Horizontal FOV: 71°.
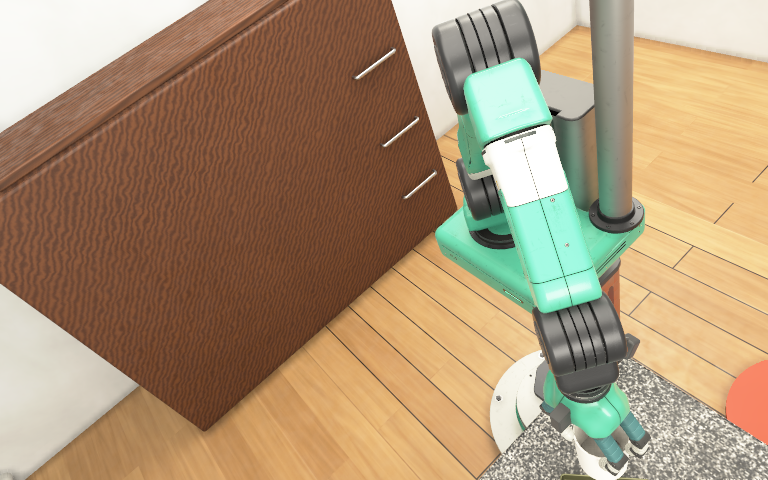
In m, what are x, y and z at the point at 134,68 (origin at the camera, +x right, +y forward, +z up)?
(-0.724, 1.569, 0.498)

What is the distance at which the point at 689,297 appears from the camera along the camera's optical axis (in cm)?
188.5

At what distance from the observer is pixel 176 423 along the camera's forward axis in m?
2.23

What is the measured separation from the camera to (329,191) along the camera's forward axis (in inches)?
78.76

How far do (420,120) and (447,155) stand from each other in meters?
0.71

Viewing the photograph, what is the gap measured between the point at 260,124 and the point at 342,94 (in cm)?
31.4

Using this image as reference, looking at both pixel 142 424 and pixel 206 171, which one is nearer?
pixel 206 171

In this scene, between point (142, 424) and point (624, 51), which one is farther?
point (142, 424)

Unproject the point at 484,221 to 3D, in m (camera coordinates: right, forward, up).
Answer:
(0.187, 1.008, 0.034)

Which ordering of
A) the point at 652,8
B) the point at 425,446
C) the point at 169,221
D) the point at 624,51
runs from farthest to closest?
1. the point at 652,8
2. the point at 425,446
3. the point at 169,221
4. the point at 624,51

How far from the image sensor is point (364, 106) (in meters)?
1.93

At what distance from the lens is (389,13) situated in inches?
71.73

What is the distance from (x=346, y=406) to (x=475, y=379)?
19.47 inches

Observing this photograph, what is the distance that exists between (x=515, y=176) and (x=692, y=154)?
216.1 centimetres

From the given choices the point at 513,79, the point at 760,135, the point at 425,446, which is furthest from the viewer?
the point at 760,135

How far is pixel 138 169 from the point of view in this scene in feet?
5.05

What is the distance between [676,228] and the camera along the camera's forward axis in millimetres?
2083

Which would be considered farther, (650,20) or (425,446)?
(650,20)

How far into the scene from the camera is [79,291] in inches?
62.59

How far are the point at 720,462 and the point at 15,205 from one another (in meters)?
1.64

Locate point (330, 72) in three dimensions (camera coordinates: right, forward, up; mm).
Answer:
(-176, 1783, 552)

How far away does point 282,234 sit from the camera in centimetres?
195.5

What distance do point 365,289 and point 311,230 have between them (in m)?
0.46
